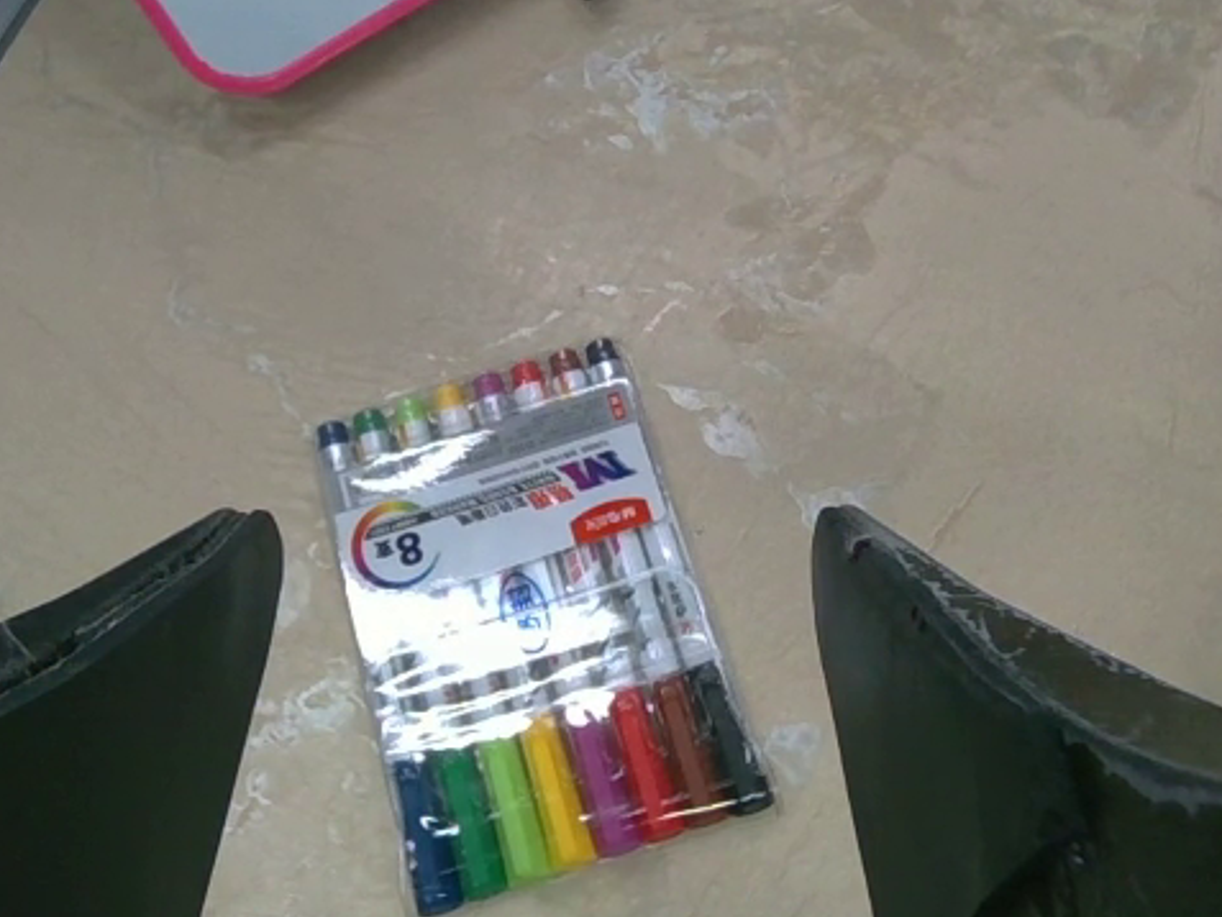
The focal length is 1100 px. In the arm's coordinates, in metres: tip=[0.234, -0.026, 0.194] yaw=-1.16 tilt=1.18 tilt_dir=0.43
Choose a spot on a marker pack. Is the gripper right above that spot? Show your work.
Marker pack: at (562, 733)
Going straight down, the gripper lands at: (594, 645)
Offset right in the picture ≈ -0.008 m
Offset up in the picture ≈ -0.024 m
Picture right, in the arm's axes = (cos(yaw), sin(yaw)) = (cos(-1.16), sin(-1.16)) = (0.399, -0.917)
Picture up, in the arm's axes = (-sin(yaw), cos(yaw)) = (0.917, 0.399)
Move = offset right × picture right + offset up × picture up = -0.008 × (0.399, -0.917) + (-0.024) × (0.917, 0.399) = (-0.025, -0.002) m
Goal = tip + move = (0.234, -0.026) + (-0.025, -0.002) = (0.209, -0.028) m
Distance to move = √((-0.025)² + (-0.002)²) = 0.025 m
Lined up (within 0.02 m)? 0.025 ≥ 0.02, so no
